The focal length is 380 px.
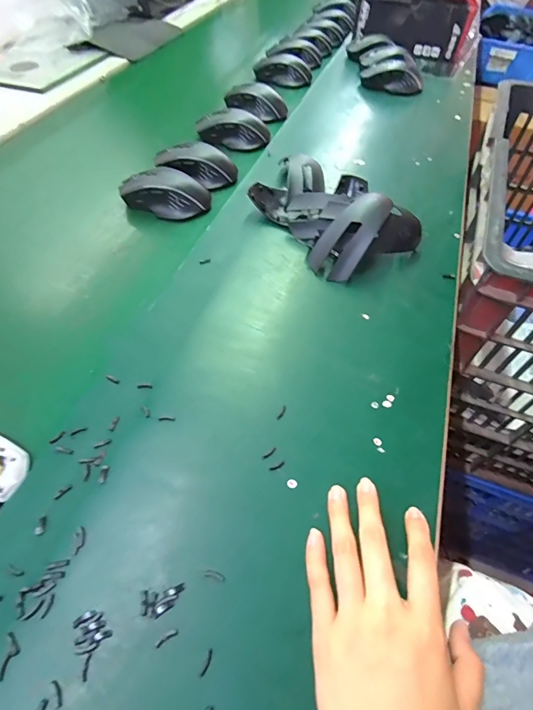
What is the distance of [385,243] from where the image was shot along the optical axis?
42.5cm

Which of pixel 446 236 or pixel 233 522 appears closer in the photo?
pixel 233 522

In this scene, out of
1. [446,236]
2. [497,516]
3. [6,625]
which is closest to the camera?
[6,625]

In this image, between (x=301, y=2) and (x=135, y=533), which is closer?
(x=135, y=533)

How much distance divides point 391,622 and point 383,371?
19.5 centimetres

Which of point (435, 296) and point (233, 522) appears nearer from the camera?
point (233, 522)

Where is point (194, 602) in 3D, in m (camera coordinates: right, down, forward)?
(-0.046, 0.157, 0.240)

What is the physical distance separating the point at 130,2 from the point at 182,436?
1150 millimetres

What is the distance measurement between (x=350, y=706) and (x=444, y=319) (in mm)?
321

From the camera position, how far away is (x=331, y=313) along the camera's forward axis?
388 millimetres

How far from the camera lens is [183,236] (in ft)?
1.637

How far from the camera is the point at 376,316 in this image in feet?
1.264

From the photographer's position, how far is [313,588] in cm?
23.8

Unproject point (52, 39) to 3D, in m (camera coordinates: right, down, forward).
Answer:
(-0.466, -0.689, 0.827)

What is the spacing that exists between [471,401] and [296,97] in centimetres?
66.8

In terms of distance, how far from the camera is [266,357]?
0.351m

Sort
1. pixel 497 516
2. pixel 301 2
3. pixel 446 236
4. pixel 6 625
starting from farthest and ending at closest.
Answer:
pixel 301 2, pixel 497 516, pixel 446 236, pixel 6 625

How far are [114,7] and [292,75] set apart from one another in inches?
22.75

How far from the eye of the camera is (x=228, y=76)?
108.0cm

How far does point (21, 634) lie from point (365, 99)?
875mm

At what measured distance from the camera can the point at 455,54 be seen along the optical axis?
820mm

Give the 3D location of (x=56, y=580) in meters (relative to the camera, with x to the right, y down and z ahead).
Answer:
(-0.135, 0.146, 0.245)

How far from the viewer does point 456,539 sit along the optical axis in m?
0.932
